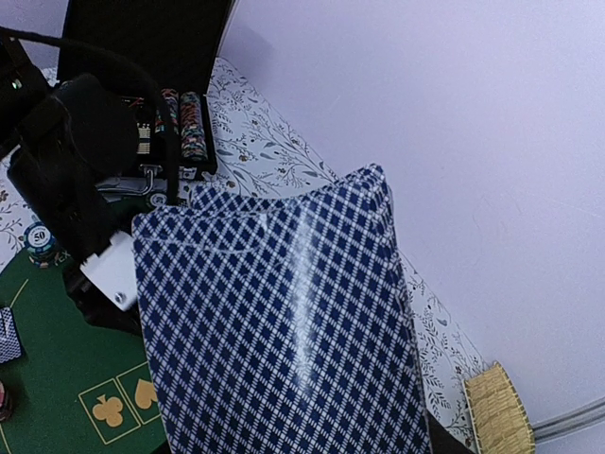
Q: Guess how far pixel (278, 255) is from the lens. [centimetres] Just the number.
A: 6.9
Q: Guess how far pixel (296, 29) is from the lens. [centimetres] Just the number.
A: 60.2
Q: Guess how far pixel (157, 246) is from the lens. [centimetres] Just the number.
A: 6.6
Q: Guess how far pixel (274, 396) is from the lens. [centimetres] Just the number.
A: 5.7
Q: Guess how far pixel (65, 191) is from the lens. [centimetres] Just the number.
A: 18.0
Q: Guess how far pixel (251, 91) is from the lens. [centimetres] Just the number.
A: 71.7
